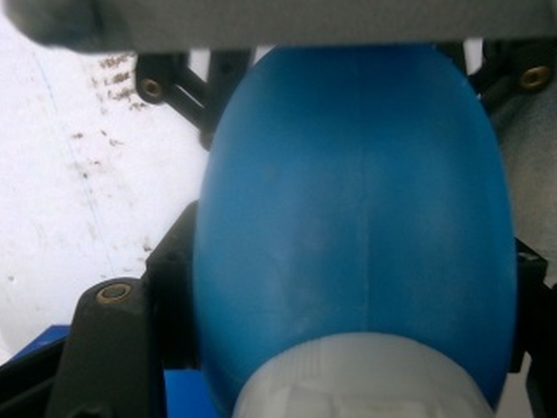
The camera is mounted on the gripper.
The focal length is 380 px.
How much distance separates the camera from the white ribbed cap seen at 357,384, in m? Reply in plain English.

The distance between the lens and the white ribbed cap seen at 357,384 is 0.050 meters.

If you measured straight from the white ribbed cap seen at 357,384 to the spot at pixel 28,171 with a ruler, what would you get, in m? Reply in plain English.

Straight-line distance, the white ribbed cap seen at 357,384 to the spot at pixel 28,171: 0.343 meters.

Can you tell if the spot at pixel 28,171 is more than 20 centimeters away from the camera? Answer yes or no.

yes

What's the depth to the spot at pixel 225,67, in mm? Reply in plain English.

From the viewpoint of this photo, the spot at pixel 225,67 is 102 millimeters away.

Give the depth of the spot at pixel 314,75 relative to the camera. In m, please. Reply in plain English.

Relative to the camera, the spot at pixel 314,75 sits at a depth of 0.068 meters.

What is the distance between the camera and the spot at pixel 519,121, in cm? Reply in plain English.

From the viewpoint of this photo, the spot at pixel 519,121 is 35.3 centimeters away.

